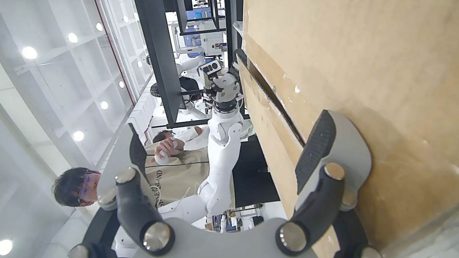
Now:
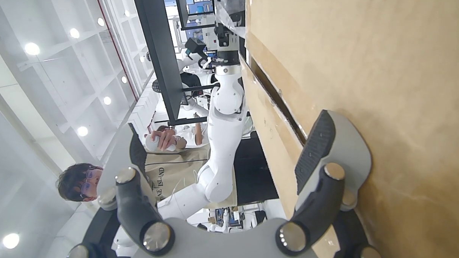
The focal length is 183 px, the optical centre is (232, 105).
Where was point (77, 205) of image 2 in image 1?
[71, 212]
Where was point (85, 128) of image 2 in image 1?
[81, 133]
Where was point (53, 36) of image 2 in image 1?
[51, 40]
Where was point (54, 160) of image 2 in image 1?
[50, 165]
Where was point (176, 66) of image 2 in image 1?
[175, 70]
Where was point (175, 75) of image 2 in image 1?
[174, 79]
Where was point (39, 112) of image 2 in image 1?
[35, 116]
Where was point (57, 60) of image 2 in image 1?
[55, 65]
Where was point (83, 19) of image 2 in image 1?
[82, 23]
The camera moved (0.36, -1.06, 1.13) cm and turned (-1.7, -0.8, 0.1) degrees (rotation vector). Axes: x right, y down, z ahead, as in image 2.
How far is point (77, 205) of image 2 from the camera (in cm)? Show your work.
In image 1: (71, 212)
Lens distortion: too large to triangulate
Depth by eye ≈ 297.0 cm
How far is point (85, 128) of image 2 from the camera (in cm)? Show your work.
In image 1: (81, 133)
Lens distortion: small
Without the rotation = (81, 133) rotated by (1.7, 0.8, -0.1) degrees = (86, 127)
Parallax in x = 86 - 85 = 1 px, too small to triangulate
Depth by eye ≈ 360.7 cm
